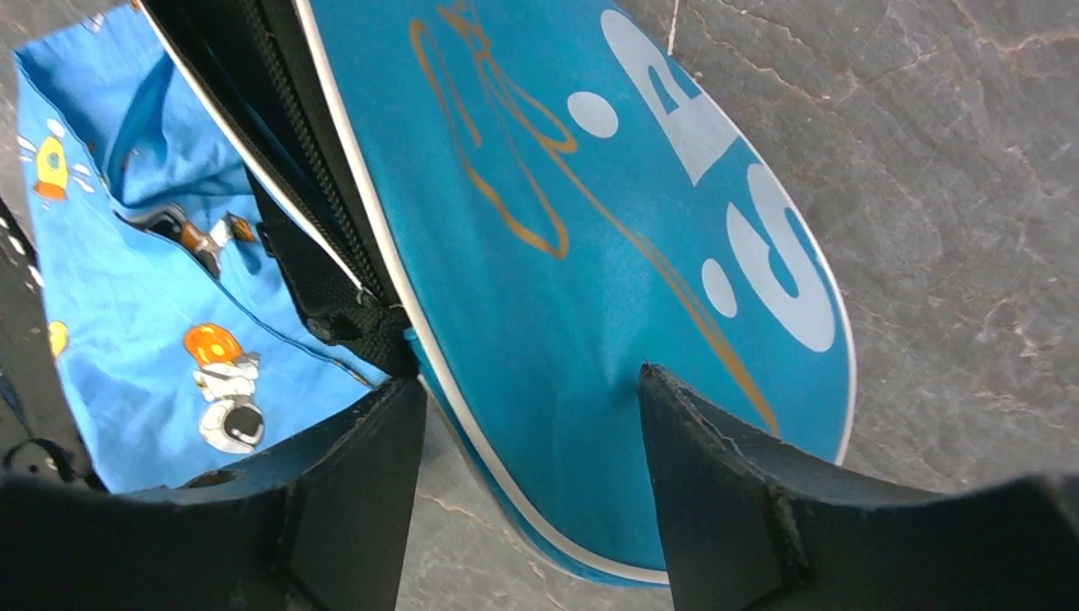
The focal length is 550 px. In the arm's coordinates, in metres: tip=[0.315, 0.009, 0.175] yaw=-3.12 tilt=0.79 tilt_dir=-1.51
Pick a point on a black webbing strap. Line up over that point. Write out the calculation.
Black webbing strap: pixel (346, 318)
Going straight down, the gripper lands at: (530, 369)
Gap right in the picture ≈ -0.042 m
Gap up in the picture ≈ 0.016 m
Picture right, in the arm's axes = (cos(yaw), sin(yaw)) = (cos(-3.12), sin(-3.12)) = (-1.000, -0.022)
Picture up, in the arm's axes = (-sin(yaw), cos(yaw)) = (0.022, -1.000)
Move = gap right × picture right + gap up × picture up = -0.042 × (-1.000, -0.022) + 0.016 × (0.022, -1.000) = (0.042, -0.015) m
Goal = tip + move = (0.315, 0.009) + (0.042, -0.015) = (0.357, -0.006) m
Length of the move = √(0.042² + (-0.015)²) = 0.045 m
Lined up before moving (within 0.02 m)? 0.045 ≥ 0.02, so no
